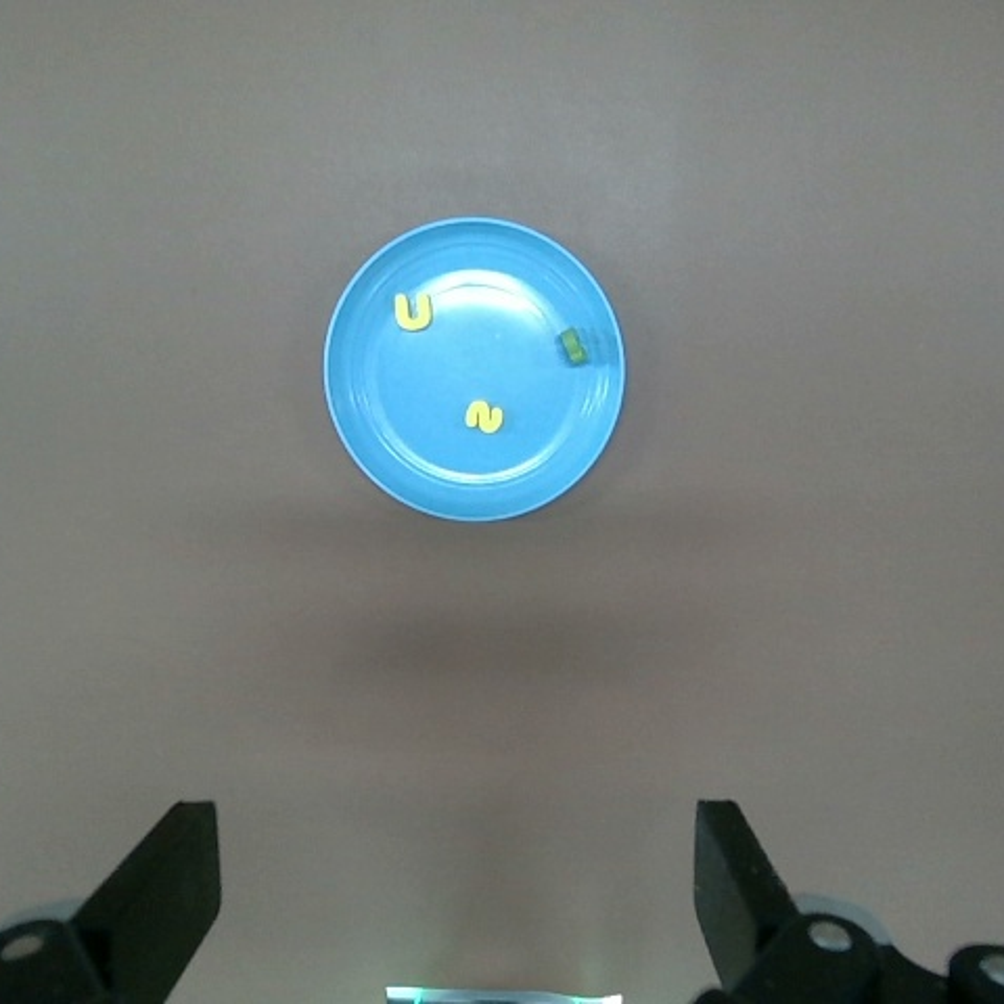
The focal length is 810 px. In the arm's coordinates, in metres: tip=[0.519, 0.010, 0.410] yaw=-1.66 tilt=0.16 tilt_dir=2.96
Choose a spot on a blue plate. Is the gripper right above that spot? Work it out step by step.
Blue plate: pixel (473, 413)
Where the gripper would land: (503, 453)
Gap right in the picture ≈ -0.020 m
Gap up in the picture ≈ 0.029 m
Picture right, in the arm's axes = (cos(yaw), sin(yaw)) = (cos(-1.66), sin(-1.66)) = (-0.089, -0.996)
Picture up, in the arm's axes = (-sin(yaw), cos(yaw)) = (0.996, -0.089)
Move = gap right × picture right + gap up × picture up = -0.020 × (-0.089, -0.996) + 0.029 × (0.996, -0.089) = (0.031, 0.017) m
Goal = tip + move = (0.519, 0.010) + (0.031, 0.017) = (0.550, 0.027) m
Distance to move = √(0.031² + 0.017²) = 0.035 m
Lined up (within 0.02 m)? 0.035 ≥ 0.02, so no
